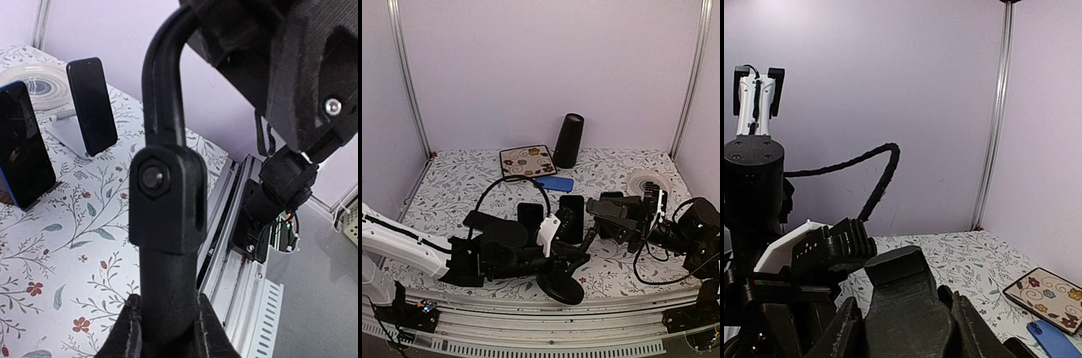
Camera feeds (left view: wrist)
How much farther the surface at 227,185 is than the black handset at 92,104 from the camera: 15 cm.
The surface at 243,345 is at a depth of 27 cm.
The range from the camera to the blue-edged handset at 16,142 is 25 cm.
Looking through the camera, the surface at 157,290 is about 7 cm away.
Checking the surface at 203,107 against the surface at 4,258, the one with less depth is the surface at 4,258.
